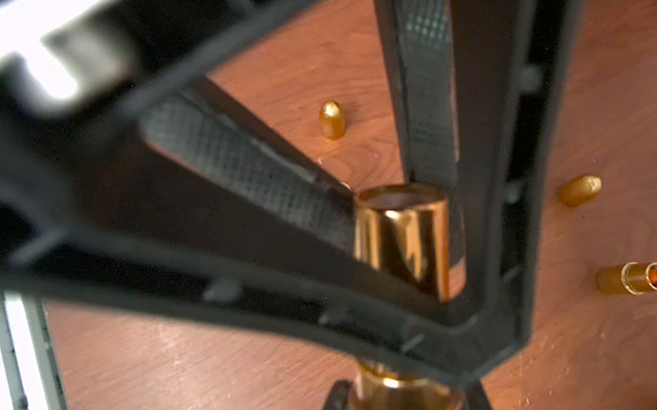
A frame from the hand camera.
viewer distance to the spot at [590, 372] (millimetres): 300
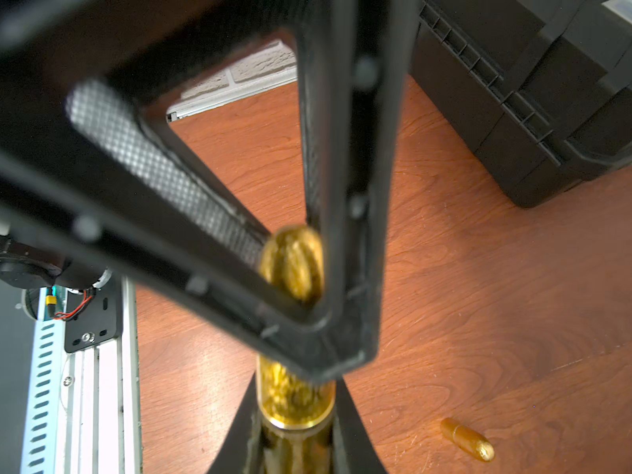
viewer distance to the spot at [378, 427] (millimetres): 290
